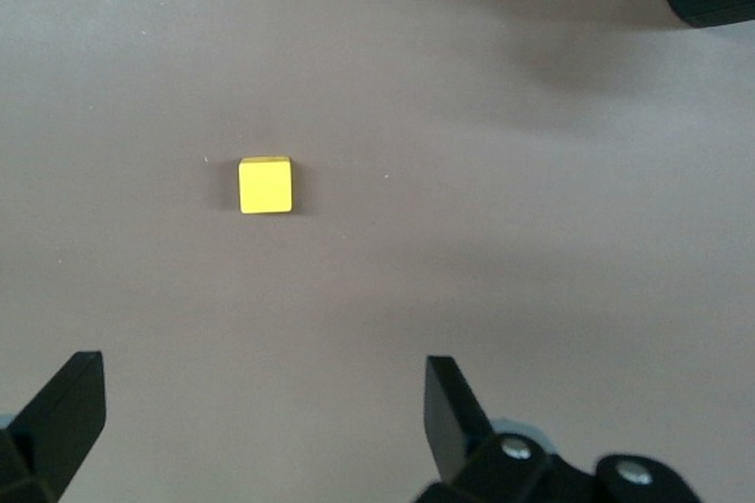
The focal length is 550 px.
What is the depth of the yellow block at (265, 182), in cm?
54.0
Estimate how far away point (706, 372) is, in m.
0.622
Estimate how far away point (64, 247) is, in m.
0.587
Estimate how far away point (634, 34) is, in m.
0.564
